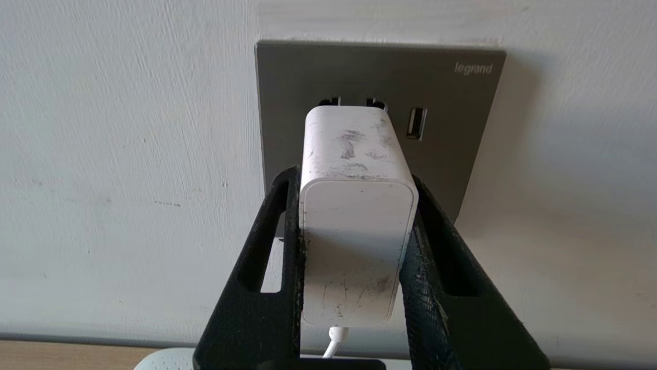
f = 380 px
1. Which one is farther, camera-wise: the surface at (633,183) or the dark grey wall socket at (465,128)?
surface at (633,183)
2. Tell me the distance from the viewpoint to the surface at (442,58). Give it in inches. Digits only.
5.6
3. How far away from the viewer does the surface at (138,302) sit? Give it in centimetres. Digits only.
22.2
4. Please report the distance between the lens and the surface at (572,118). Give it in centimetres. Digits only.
16.6
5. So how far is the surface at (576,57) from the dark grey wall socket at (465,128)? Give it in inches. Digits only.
2.0
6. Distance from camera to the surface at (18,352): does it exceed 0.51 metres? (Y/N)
N
